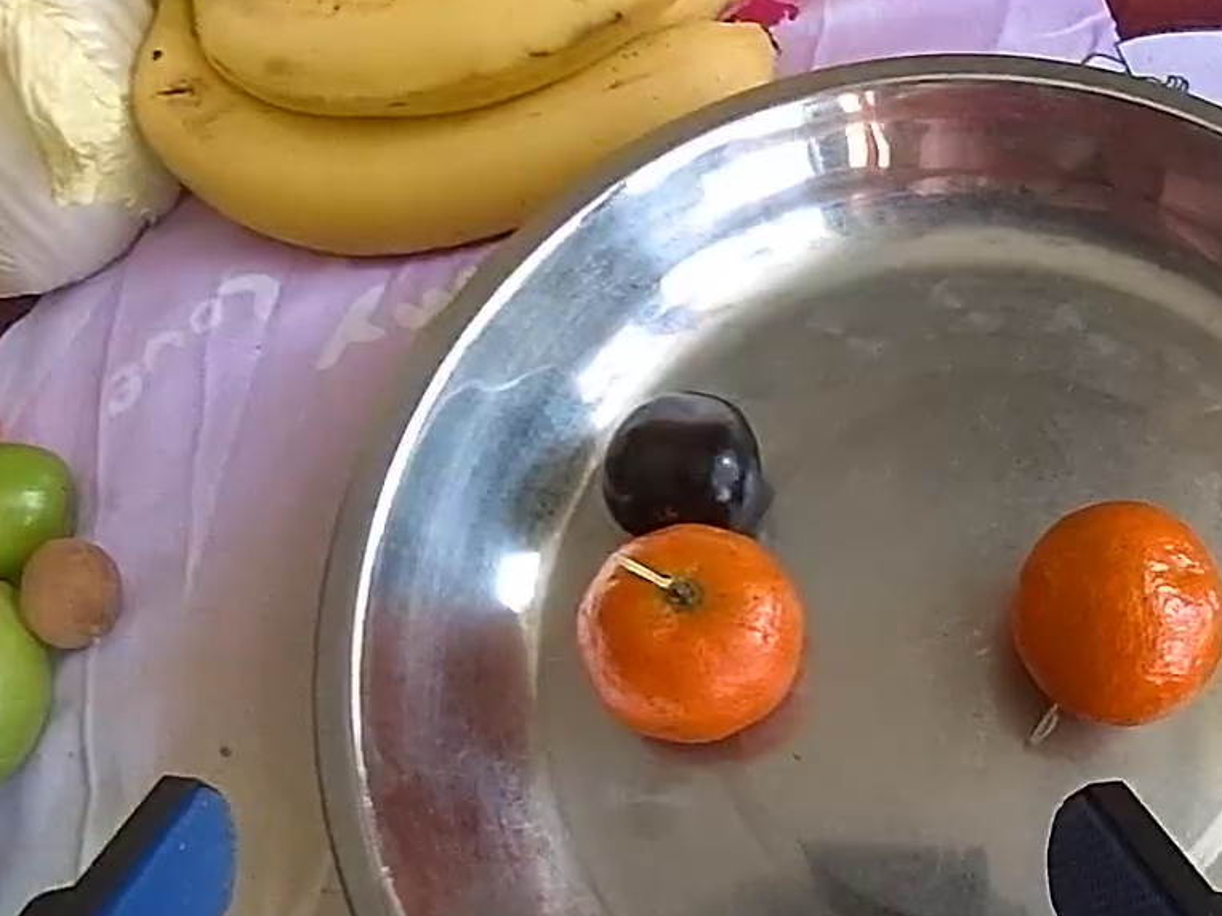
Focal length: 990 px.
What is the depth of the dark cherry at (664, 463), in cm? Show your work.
True size ≈ 2.9 cm
Opposite edges: (603, 465), (760, 461)
Size in the image = sqrt((760 - 603)^2 + (465 - 461)^2) = 157 px
Distance = focal length * true size / size in the image = 990 * 2.9 / 157 = 18.3 cm
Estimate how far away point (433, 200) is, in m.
0.23
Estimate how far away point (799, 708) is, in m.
0.17
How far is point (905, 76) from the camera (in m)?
0.19
